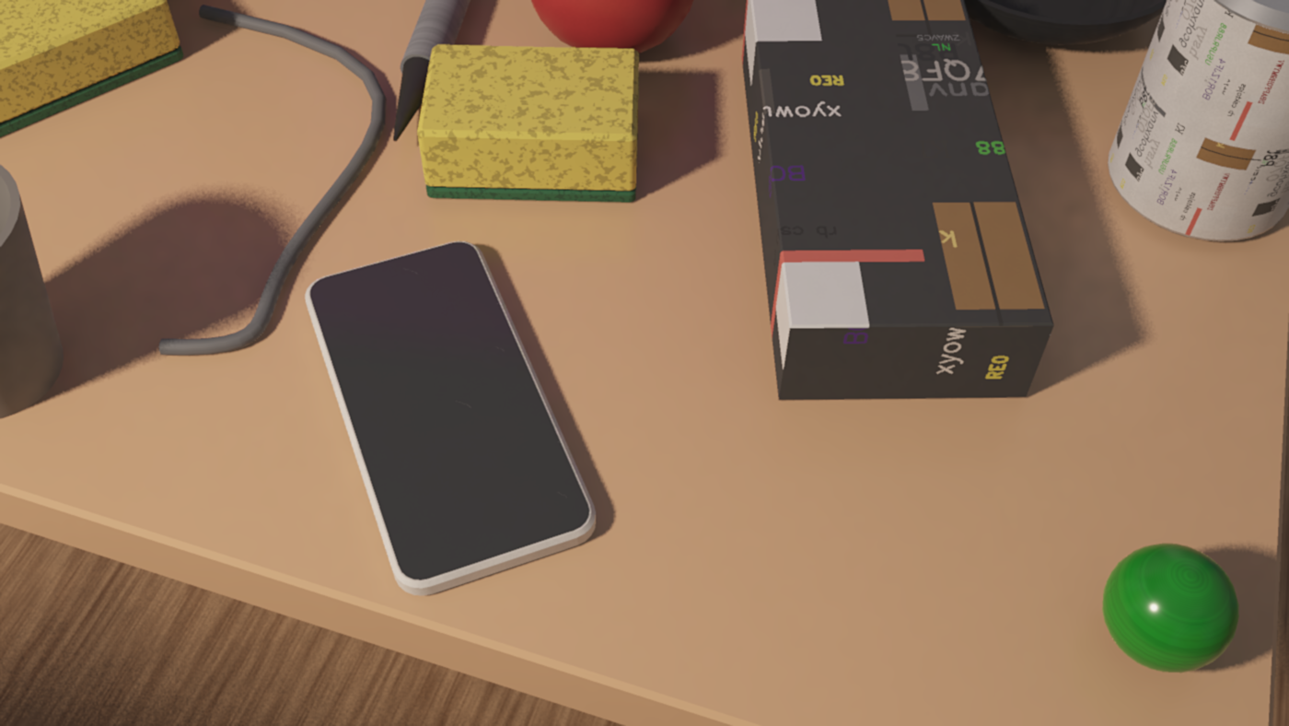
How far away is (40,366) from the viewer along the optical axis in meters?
0.483

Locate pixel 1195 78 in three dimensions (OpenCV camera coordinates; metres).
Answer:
(0.202, -0.104, 0.499)

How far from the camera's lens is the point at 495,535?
450 millimetres

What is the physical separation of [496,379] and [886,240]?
0.149 meters

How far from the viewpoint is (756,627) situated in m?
0.440

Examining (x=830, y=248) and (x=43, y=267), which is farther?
(x=43, y=267)

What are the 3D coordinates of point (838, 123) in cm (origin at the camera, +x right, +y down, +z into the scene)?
(7.5, -9.3, 52.7)

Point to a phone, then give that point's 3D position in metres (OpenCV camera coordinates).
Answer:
(447, 418), at (-0.070, 0.020, 0.479)

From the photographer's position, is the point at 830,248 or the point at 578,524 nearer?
the point at 578,524

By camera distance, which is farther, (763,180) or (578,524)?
(763,180)

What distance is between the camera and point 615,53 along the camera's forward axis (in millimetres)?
561

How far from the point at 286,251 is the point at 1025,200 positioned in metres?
0.300

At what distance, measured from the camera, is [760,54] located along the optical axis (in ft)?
1.813

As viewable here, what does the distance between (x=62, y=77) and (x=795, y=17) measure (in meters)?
0.312

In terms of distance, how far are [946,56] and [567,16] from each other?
0.523ft

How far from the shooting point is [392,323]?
506 mm

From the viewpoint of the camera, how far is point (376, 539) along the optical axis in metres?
0.458

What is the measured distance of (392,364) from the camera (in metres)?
0.494
